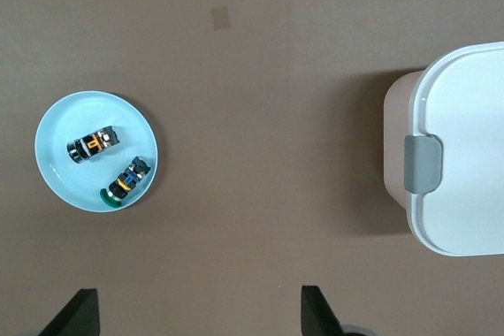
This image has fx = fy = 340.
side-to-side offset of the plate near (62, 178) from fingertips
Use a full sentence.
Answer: To be in line with the plate near (62, 178), the fingertips should slide 9.6 in to the left.
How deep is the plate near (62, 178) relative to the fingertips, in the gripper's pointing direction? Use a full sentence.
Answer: Along the tool axis, the plate near (62, 178) sits beyond the tool tip by 14.8 in.
